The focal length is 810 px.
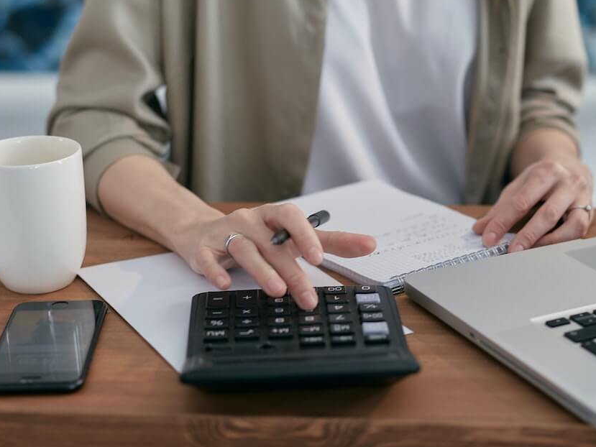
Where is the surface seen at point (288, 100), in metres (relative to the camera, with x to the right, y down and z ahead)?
(-0.01, -0.17, 1.14)

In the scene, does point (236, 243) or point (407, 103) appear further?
point (407, 103)

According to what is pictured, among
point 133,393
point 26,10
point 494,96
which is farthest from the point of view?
point 26,10

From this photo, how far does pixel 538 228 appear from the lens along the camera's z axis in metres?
0.77

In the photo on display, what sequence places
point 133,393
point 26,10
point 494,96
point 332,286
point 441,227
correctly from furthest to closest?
point 26,10 → point 494,96 → point 441,227 → point 332,286 → point 133,393

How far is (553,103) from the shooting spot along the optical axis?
1202 mm

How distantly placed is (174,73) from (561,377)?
749 millimetres

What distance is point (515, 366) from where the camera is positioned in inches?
21.6

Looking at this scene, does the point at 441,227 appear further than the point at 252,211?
Yes

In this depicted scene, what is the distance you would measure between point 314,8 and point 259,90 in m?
0.14

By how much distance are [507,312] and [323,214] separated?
0.62 feet

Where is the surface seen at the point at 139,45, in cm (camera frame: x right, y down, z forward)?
(-20, -23, 105)

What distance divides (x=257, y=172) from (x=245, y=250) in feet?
1.86

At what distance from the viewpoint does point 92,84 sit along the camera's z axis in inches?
40.0

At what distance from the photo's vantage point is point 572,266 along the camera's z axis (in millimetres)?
682

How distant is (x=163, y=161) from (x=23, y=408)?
527 mm

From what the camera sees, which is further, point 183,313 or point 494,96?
point 494,96

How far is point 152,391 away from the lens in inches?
21.5

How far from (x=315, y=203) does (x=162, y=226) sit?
7.7 inches

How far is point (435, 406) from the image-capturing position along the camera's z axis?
521mm

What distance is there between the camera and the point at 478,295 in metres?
0.64

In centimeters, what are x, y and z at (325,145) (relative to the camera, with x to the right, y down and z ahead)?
(4, -11, 119)

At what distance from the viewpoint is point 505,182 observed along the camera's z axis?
123 centimetres
